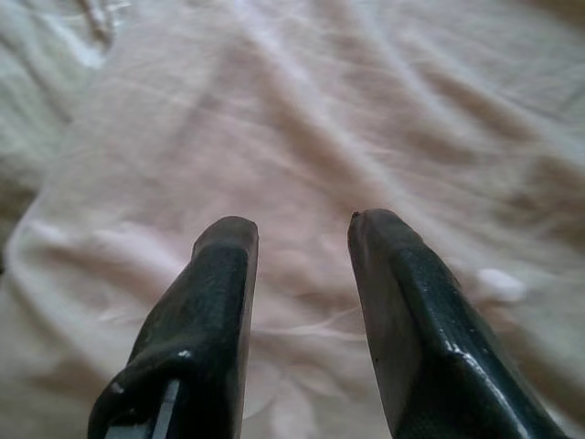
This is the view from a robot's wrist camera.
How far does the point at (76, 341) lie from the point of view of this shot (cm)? 16.4 cm
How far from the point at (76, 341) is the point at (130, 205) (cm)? 6.6 cm
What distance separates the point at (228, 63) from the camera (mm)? 186 mm
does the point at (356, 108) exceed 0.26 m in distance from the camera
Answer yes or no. no
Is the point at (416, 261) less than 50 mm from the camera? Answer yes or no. no
